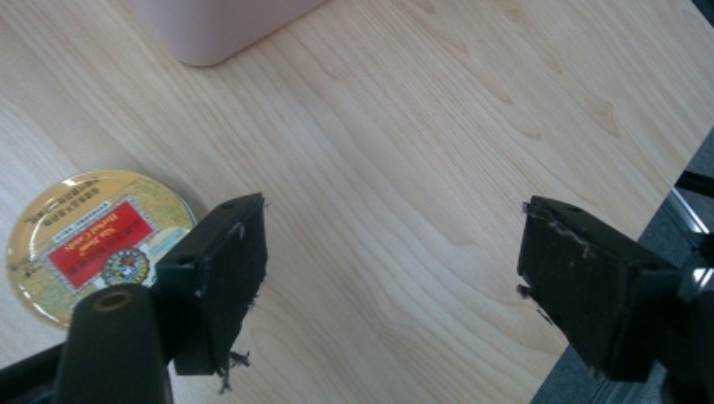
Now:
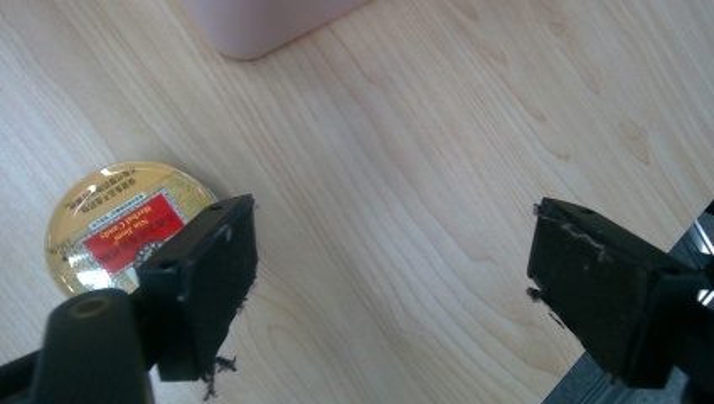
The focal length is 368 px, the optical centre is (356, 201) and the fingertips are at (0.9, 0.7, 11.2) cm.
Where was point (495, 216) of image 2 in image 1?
[473, 199]
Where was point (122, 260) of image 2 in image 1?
[89, 271]
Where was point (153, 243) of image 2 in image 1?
[121, 251]
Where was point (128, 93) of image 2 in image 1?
[90, 108]
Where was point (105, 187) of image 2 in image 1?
[67, 199]
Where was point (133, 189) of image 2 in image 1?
[97, 198]
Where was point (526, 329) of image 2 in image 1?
[517, 309]
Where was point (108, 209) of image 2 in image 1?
[72, 220]
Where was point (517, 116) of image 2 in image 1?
[484, 101]
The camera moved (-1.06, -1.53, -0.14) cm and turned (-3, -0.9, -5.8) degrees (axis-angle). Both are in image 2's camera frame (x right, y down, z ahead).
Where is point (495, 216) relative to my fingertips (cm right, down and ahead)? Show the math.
In image 1: (473, 199)
Lens distortion: small
Corrected for the turn = (473, 199) rotated by (3, 0.9, 5.8) degrees = (480, 192)
Shift in y = 192 - 216 = -24 px
Pixels from centre = 192 - 201 = -9 px
Depth = (focal length * move down - pixels from centre * move ahead) / shift = (368 * (-1.53) - (-9) * (-0.14)) / (-24) = (-563.04 - 1.26) / (-24) = -564.3 / (-24) = 23.5 cm
Right of the camera = (x - centre x) * depth / focal length = (495 - 356) * 23.5 / 368 = 8.9 cm
Down from the camera = (y - centre y) * depth / focal length = (216 - 201) * 23.5 / 368 = 1.0 cm
Offset = (right, down, depth) - fingertips = (8.9, 1.0, 23.5) - (0.9, 0.7, 11.2) = (8.0, 0.3, 12.3) cm
Is that point where the fingertips would close? no
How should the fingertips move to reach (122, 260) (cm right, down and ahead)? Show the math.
In image 1: (89, 271)
Lens distortion: small
Corrected for the turn = (89, 271) rotated by (3, 0.9, 5.8) degrees = (95, 224)
Shift in y = 224 - 260 = -36 px
Pixels from centre = 224 - 201 = 23 px
Depth = (focal length * move down - pixels from centre * move ahead) / shift = (368 * (-1.53) - 23 * (-0.14)) / (-36) = (-563.04 - (-3.22)) / (-36) = -559.82 / (-36) = 15.6 cm
Right of the camera = (x - centre x) * depth / focal length = (122 - 356) * 15.6 / 368 = -9.9 cm
Down from the camera = (y - centre y) * depth / focal length = (260 - 201) * 15.6 / 368 = 2.5 cm
Offset = (right, down, depth) - fingertips = (-9.9, 2.5, 15.6) - (0.9, 0.7, 11.2) = (-10.8, 1.8, 4.4) cm
Is that point where the fingertips would close? no
